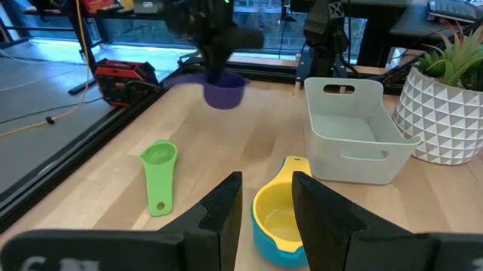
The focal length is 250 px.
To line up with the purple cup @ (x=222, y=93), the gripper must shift left.
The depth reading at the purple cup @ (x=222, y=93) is 0.42 m.
